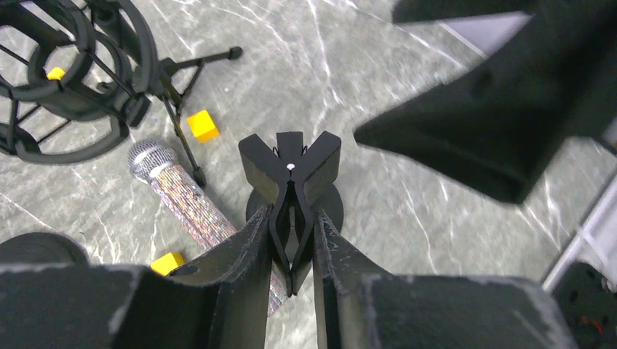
The depth of the surface at (136, 249) is 351 mm.
The depth of the surface at (118, 106) is 153 mm.
The depth of the surface at (548, 24) is 71 mm.
The depth of the surface at (303, 103) is 396 mm.
